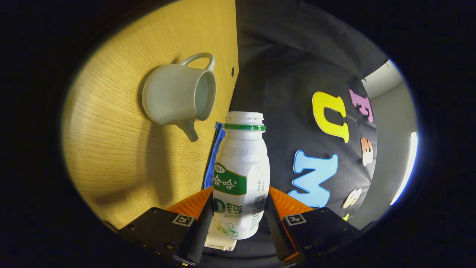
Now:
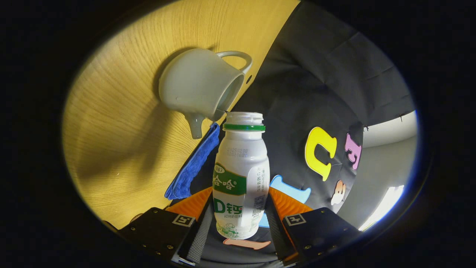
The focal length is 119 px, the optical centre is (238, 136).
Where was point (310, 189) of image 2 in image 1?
[336, 155]
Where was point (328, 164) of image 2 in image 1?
[344, 124]
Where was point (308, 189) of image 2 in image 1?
[335, 155]
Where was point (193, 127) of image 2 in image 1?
[188, 132]
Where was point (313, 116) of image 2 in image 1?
[309, 83]
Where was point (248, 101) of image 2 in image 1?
[242, 90]
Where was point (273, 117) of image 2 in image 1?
[271, 97]
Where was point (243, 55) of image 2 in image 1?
[204, 55]
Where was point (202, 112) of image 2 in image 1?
[189, 118]
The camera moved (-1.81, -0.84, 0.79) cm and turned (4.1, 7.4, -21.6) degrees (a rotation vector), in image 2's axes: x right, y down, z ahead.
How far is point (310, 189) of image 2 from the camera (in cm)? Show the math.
Match in image 1: (336, 155)
Lens distortion: too large to triangulate
Estimated depth ≈ 49.9 cm
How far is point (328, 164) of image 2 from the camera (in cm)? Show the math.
Match in image 1: (344, 124)
Lens distortion: too large to triangulate
Estimated depth ≈ 56.1 cm
